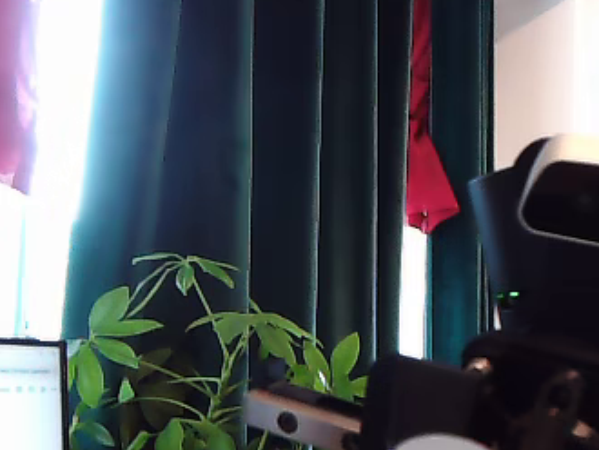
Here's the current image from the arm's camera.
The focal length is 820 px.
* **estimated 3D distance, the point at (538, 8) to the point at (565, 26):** 105 mm
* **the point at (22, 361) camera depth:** 608 mm
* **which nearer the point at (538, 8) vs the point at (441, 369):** the point at (441, 369)
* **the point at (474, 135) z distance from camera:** 2163 mm
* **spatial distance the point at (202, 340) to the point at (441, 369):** 726 mm
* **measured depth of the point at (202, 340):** 902 mm
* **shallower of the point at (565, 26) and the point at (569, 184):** the point at (569, 184)
